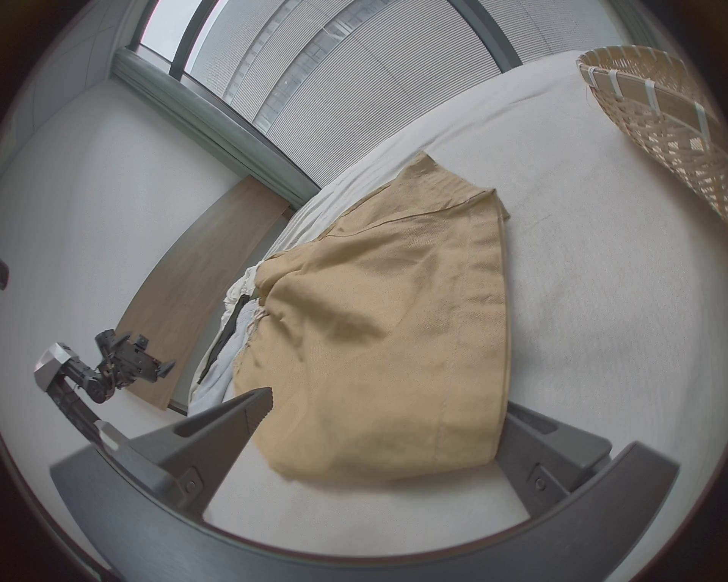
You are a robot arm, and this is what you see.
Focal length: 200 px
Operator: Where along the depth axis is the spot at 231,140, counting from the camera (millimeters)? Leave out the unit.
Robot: 907
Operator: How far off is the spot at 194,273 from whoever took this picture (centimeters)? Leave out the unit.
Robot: 83
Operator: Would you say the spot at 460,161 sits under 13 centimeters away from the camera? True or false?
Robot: false
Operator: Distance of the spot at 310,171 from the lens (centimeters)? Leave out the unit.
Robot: 123
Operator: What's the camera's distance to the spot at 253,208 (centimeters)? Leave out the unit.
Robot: 115
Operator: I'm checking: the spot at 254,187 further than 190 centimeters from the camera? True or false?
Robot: false
